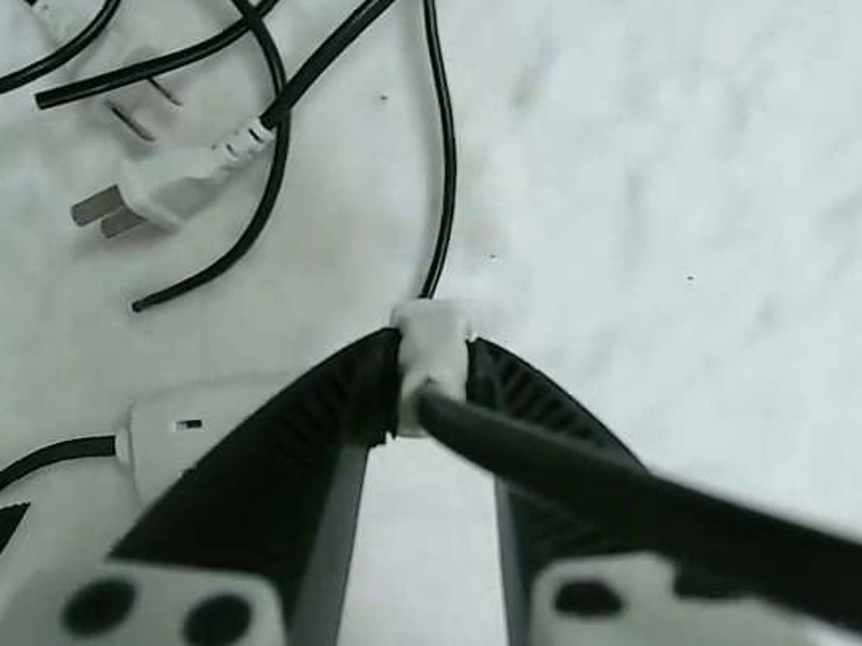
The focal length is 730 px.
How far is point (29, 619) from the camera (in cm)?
6.9
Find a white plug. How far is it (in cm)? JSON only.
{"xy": [430, 329], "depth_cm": 13.5}
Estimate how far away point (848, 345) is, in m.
0.18
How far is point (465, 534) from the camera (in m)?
0.19
